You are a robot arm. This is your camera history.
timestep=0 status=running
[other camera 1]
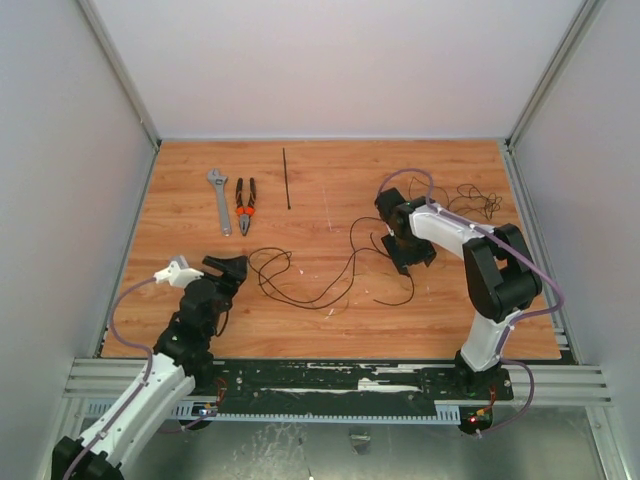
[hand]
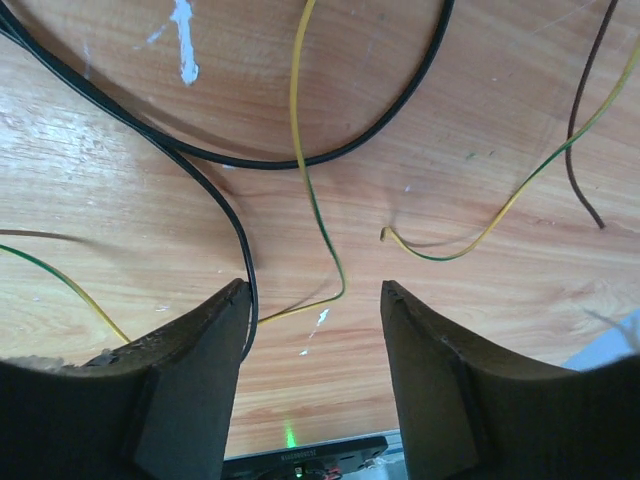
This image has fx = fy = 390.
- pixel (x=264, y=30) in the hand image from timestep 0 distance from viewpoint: 0.099 meters.
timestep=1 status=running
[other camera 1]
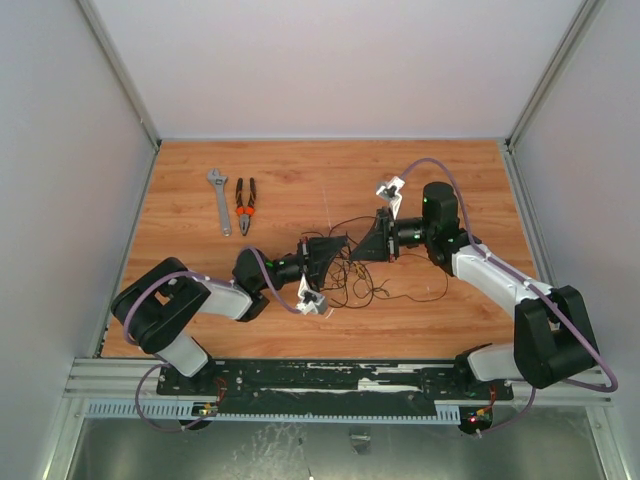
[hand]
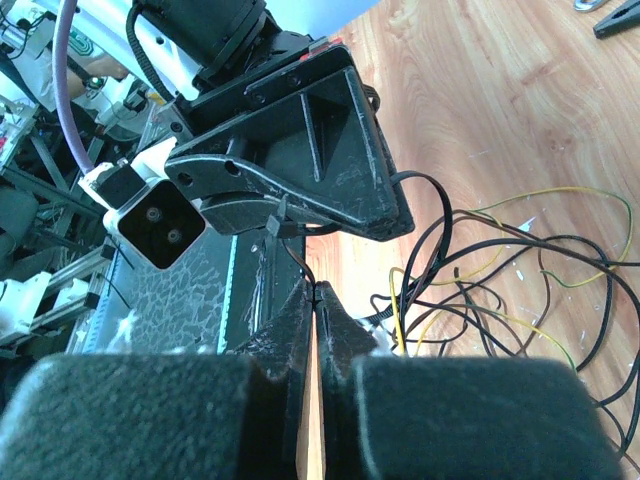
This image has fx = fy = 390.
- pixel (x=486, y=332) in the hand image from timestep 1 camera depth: 0.298 meters.
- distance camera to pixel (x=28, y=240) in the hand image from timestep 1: 2.827 meters.
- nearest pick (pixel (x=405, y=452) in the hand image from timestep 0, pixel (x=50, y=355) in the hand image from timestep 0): Pixel (x=405, y=452) in the hand image from timestep 0.
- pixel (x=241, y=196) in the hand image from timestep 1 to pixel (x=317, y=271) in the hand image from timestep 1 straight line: 0.256 meters.
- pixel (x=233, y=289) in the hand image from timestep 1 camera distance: 0.515 meters.
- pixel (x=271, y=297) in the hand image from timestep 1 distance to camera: 0.465 meters.
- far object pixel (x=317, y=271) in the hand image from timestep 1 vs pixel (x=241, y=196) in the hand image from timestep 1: Pixel (x=317, y=271) in the hand image from timestep 1.
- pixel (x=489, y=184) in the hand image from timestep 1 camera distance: 0.356 meters.
